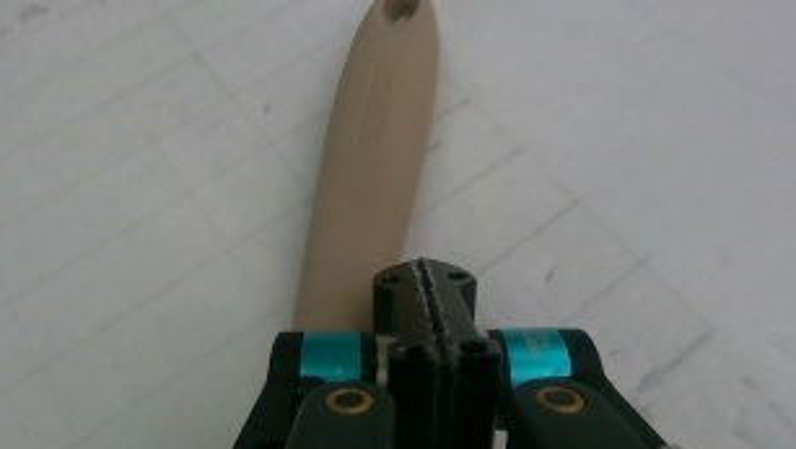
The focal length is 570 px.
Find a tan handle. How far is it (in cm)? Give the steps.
Location: (377, 131)
Edge pixels: (325, 151), (420, 168)
Apparent span = √((420 − 325)² + (168 − 151)²) = 97 px
Actual span ≈ 2.2 cm
Distance from the camera = focal length × actual span ÷ apparent span = 570 × 2.2 ÷ 97 = 12.9 cm
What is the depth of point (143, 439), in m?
0.11
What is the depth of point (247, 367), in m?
0.12
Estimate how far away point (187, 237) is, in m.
0.13
